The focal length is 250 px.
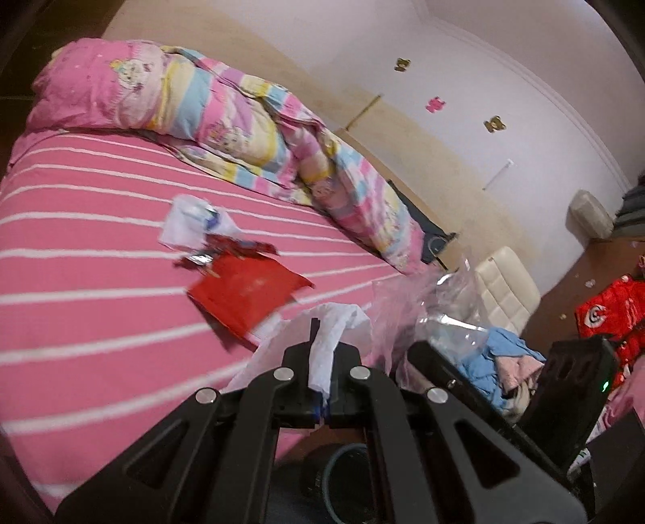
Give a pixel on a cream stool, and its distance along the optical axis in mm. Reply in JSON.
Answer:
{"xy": [508, 290], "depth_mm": 1067}

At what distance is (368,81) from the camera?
1842mm

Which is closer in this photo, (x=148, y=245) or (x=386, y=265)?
(x=148, y=245)

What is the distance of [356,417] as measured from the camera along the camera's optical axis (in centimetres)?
6.8

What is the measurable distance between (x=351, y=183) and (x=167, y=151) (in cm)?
60.5

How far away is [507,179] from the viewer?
4.492 feet

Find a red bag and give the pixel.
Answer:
[613,315]

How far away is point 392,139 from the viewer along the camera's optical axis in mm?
1809

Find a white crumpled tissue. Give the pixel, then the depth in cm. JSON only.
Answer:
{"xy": [335, 327], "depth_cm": 10.3}

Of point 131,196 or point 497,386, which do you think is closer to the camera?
point 131,196

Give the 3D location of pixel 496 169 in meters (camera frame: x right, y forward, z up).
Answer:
(1.312, 1.406, 0.693)

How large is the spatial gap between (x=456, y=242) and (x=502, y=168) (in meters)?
0.707

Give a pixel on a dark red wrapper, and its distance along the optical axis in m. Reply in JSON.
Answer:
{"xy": [234, 248], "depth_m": 0.372}

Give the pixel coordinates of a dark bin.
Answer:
[343, 480]

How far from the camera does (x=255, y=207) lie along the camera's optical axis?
625 mm

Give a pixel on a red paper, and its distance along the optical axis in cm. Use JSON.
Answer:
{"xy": [246, 290], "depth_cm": 31.6}

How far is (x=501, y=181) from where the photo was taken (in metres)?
1.395

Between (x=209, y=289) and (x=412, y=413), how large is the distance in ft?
1.013

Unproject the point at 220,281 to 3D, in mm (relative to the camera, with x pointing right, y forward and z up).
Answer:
(-137, 324, -26)

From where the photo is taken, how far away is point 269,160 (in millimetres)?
697

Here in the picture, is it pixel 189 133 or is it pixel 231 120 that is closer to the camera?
pixel 189 133

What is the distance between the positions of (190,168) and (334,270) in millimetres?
472

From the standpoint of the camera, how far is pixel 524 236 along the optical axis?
133.5cm
